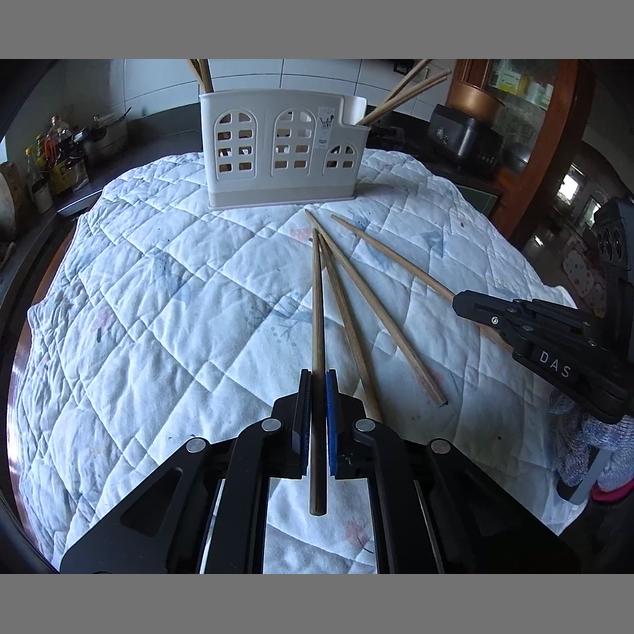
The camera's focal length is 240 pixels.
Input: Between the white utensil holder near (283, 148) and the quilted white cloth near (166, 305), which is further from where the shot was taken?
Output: white utensil holder
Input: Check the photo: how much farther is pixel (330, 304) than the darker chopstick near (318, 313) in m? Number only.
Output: 0.028
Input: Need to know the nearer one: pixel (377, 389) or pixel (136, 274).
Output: pixel (377, 389)
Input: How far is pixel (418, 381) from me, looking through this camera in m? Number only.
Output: 0.156
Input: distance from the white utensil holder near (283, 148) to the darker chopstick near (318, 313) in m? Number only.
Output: 0.188
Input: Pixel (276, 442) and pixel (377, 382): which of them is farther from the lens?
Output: pixel (377, 382)
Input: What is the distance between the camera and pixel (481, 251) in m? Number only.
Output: 0.283
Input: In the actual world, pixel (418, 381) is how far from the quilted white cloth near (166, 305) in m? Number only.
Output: 0.199
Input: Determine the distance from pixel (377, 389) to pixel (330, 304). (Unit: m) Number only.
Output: 0.073
